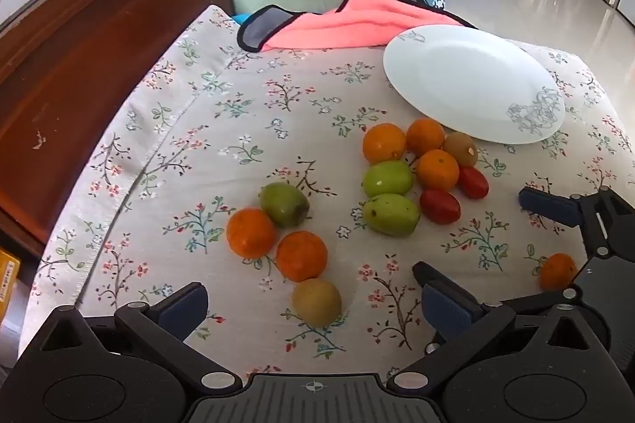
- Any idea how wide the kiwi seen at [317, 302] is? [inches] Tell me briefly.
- To grasp the kiwi seen at [317, 302], the gripper must open about 1.2 inches.
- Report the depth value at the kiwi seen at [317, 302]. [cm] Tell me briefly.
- The distance from the camera to the kiwi seen at [317, 302] is 17.7 centimeters.
